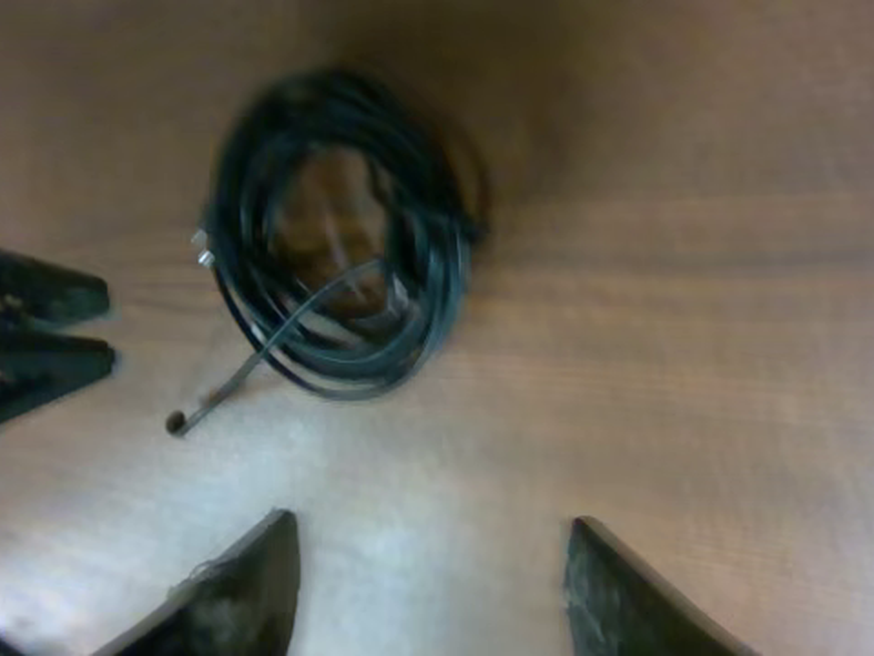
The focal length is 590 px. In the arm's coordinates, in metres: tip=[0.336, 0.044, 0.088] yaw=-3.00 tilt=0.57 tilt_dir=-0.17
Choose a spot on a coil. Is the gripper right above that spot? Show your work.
Coil: at (426, 312)
Where the gripper would land: (609, 373)
Offset right in the picture ~ -0.059 m
Offset up in the picture ~ 0.011 m
Picture right, in the arm's axes = (cos(yaw), sin(yaw)) = (cos(-3.00), sin(-3.00)) = (-0.990, -0.141)
Picture up, in the arm's axes = (-sin(yaw), cos(yaw)) = (0.141, -0.990)
Move = offset right * picture right + offset up * picture up = -0.059 * (-0.990, -0.141) + 0.011 * (0.141, -0.990) = (0.060, -0.003) m
Goal = tip + move = (0.336, 0.044) + (0.060, -0.003) = (0.396, 0.041) m
Distance to move = sqrt(0.060**2 + (-0.003)**2) = 0.060 m
Lined up (within 0.02 m)? 0.060 >= 0.02, so no
